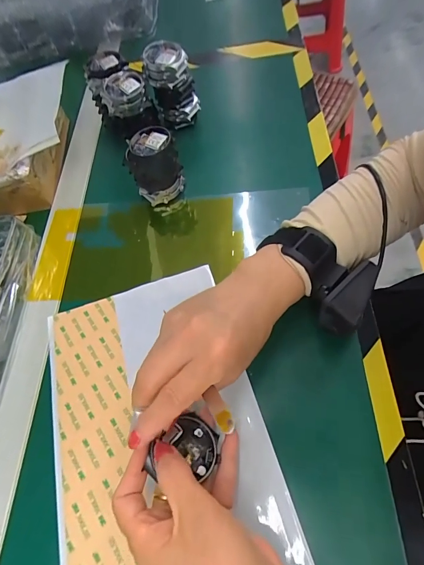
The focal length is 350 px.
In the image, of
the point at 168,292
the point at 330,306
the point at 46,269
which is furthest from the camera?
the point at 46,269

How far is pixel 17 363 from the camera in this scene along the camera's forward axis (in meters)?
0.328

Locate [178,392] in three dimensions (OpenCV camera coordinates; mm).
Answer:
(-20, 66, 206)

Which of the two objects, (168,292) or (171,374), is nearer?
(171,374)

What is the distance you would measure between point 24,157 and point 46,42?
0.353 meters

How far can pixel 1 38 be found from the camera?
581 millimetres

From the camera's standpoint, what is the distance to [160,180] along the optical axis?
370mm

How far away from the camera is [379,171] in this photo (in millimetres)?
302

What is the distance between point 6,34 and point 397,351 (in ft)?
2.503

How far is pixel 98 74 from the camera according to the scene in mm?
403

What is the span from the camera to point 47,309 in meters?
0.352

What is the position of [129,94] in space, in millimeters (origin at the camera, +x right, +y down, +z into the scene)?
(-94, -215, 395)

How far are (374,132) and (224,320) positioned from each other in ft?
5.107

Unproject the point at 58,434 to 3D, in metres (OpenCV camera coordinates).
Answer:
(-0.128, 0.126, 0.289)

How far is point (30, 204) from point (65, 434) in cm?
27.5

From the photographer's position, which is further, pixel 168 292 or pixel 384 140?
pixel 384 140

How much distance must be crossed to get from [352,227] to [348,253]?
2.2cm

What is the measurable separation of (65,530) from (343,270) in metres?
0.290

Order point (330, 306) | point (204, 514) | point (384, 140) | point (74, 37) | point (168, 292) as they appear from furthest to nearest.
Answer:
point (384, 140), point (74, 37), point (168, 292), point (330, 306), point (204, 514)

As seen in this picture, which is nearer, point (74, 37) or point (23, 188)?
point (23, 188)

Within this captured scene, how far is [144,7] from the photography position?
1.811 ft

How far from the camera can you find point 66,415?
0.295 m

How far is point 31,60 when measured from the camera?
0.604 m
